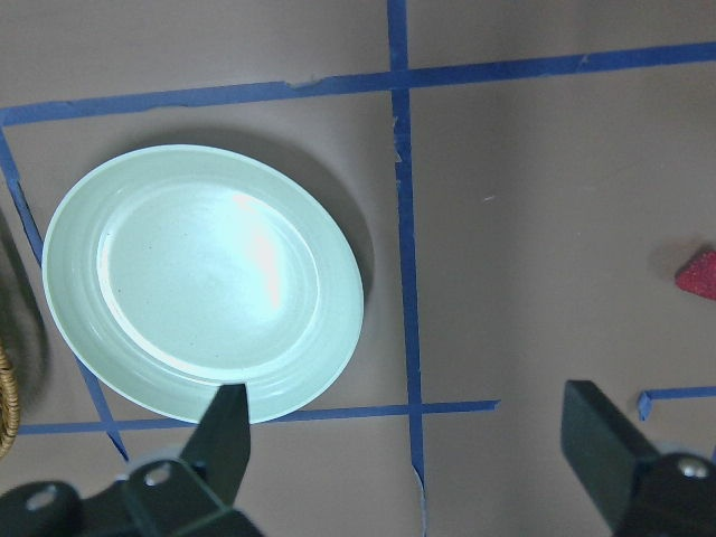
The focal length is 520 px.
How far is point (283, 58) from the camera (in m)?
0.28
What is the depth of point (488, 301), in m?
0.35
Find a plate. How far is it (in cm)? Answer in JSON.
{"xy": [197, 273], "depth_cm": 33.6}
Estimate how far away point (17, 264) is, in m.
0.34
